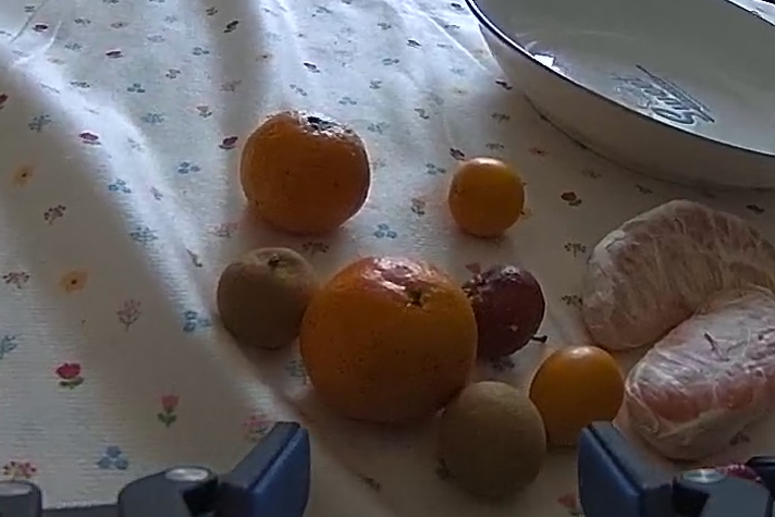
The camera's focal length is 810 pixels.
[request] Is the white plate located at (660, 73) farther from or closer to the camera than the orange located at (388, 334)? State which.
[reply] farther
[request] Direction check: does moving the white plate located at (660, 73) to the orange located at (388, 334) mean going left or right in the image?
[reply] left
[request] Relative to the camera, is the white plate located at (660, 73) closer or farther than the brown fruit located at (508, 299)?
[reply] farther
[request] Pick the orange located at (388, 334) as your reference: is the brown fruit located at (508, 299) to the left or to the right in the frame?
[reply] right
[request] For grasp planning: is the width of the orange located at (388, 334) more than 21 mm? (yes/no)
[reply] yes
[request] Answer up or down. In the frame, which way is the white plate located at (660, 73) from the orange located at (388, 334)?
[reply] up
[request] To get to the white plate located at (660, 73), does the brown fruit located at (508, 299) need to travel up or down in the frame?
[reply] up
